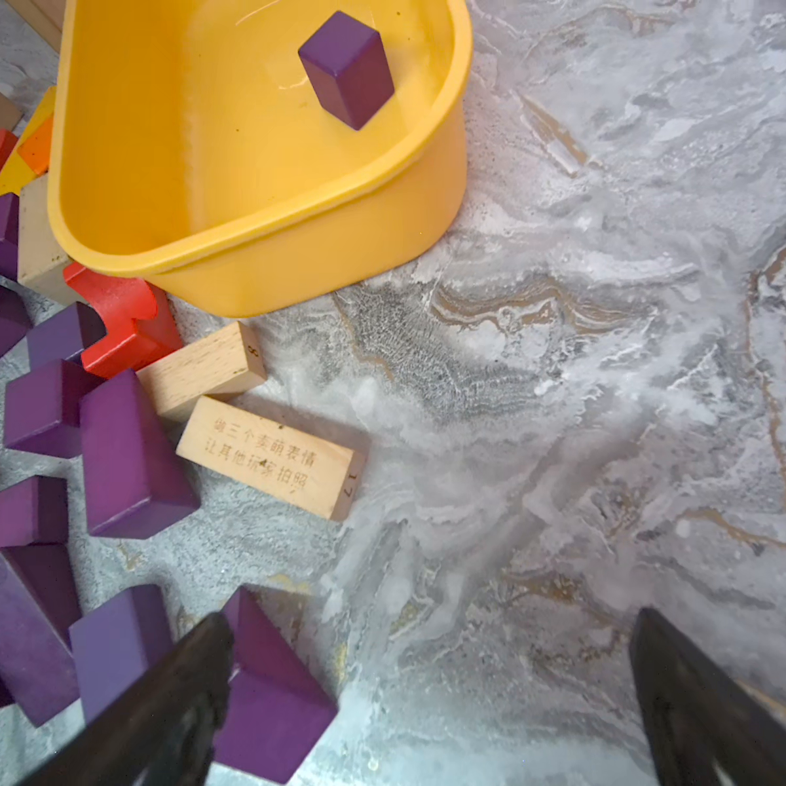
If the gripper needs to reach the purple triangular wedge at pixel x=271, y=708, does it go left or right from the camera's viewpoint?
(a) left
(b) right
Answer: (a) left
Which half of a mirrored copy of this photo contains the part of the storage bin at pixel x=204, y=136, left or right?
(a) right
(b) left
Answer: (a) right
